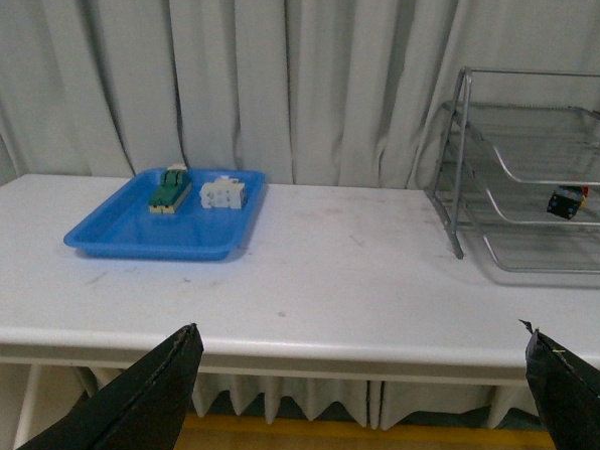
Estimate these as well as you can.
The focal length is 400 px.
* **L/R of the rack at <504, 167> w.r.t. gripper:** right
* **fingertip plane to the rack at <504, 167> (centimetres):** 38.4
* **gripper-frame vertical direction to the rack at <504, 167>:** down
